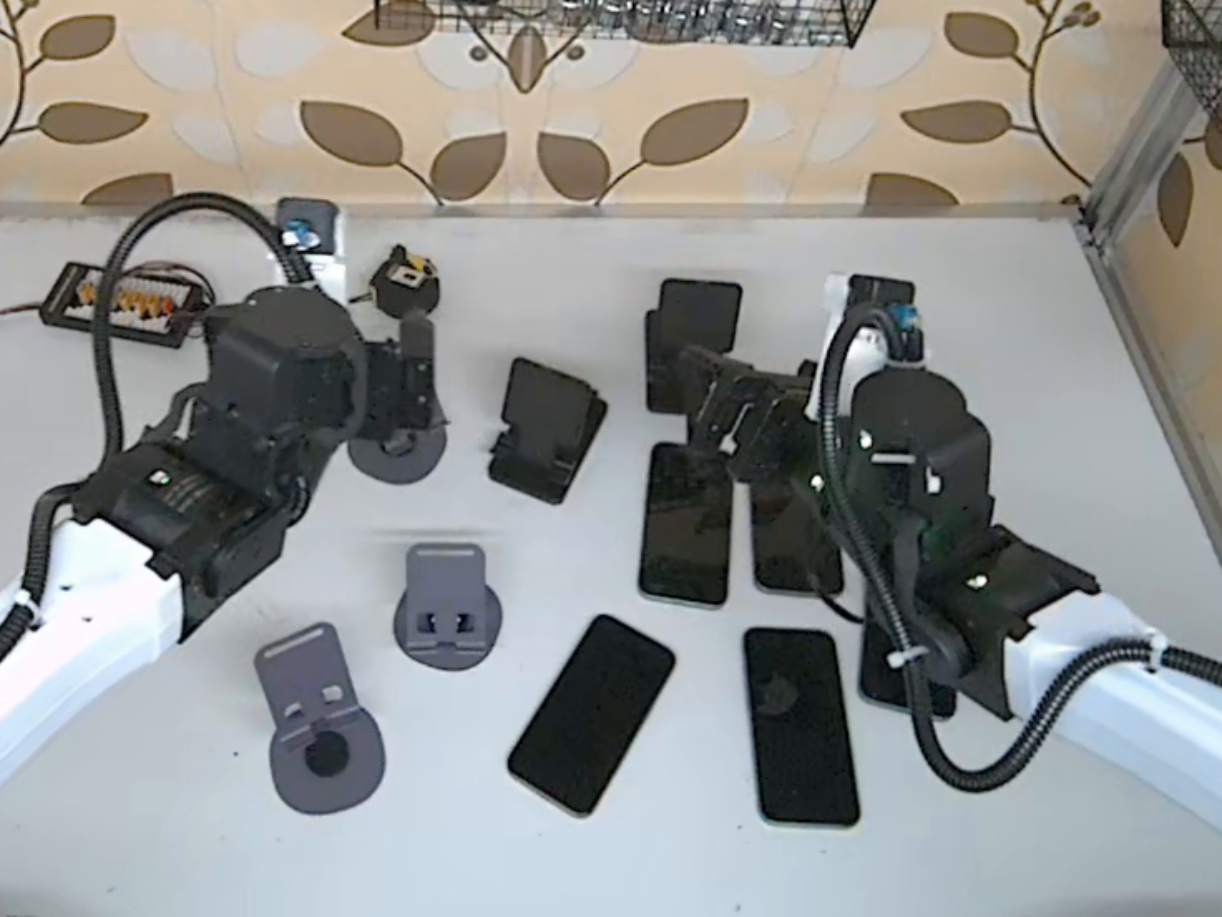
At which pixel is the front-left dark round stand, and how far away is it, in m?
(327, 751), 0.877 m
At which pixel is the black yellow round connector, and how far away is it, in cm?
(399, 269), 114.7 cm
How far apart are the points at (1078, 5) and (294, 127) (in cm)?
71.9
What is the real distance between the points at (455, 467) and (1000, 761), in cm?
55.0
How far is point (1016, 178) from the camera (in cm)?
123.2
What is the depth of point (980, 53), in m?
1.117
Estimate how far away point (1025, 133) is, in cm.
119.3
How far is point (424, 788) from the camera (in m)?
0.871
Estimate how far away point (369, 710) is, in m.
0.914
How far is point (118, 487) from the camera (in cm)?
57.2
